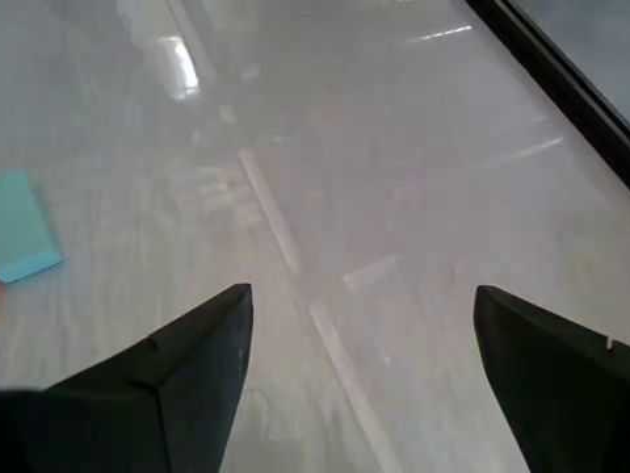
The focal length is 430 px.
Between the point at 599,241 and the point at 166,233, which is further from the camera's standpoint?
the point at 599,241

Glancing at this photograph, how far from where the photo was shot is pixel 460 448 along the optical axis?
0.701 ft

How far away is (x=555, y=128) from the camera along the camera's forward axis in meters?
0.330

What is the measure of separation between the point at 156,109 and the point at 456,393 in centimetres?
26.2

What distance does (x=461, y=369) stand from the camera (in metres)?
0.233

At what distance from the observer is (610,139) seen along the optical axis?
0.315m

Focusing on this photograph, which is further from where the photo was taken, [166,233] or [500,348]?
[166,233]

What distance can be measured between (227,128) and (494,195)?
0.189 m

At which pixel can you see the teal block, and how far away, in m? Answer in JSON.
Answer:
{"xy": [15, 225], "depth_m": 0.230}

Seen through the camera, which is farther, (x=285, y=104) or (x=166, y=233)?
(x=285, y=104)

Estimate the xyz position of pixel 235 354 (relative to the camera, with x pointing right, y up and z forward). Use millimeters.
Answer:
(-17, -25, 90)

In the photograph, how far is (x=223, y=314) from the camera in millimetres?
85

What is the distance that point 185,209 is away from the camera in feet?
0.859

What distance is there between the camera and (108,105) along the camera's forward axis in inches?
11.53

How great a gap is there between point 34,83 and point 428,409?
330 millimetres

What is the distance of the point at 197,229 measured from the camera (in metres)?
0.256

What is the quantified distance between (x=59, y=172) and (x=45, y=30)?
0.449ft

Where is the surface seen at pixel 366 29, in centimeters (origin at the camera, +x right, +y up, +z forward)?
(4.4, 17.7, 36.1)
